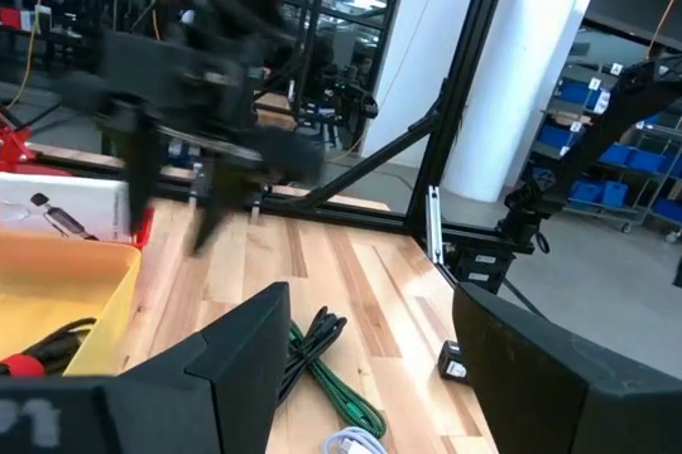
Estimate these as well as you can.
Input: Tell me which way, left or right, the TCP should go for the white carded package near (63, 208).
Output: From what I can see, left.
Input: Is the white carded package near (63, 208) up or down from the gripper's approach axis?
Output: You'd move down.
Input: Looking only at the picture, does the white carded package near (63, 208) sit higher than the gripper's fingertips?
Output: Yes.
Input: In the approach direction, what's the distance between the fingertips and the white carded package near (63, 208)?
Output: The white carded package near (63, 208): 30.4 cm.
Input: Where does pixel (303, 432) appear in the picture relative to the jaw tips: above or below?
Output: In the picture, pixel (303, 432) is below the jaw tips.
